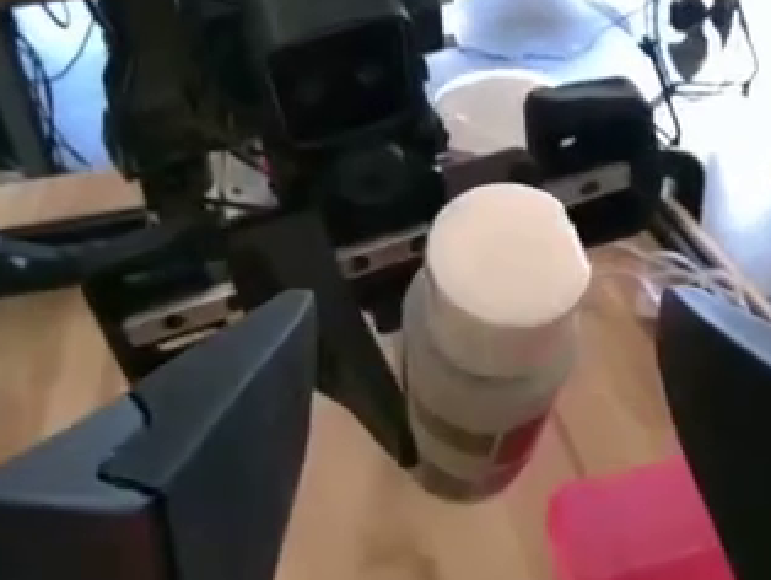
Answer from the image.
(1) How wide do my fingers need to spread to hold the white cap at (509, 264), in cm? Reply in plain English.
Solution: In reality, the white cap at (509, 264) is 2.5 cm wide.
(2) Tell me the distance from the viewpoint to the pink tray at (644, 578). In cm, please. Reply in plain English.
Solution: The scene depth at the pink tray at (644, 578) is 39.4 cm.
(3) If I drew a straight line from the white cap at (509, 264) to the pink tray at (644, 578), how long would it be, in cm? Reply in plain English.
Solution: Straight-line distance, the white cap at (509, 264) to the pink tray at (644, 578): 33.6 cm.
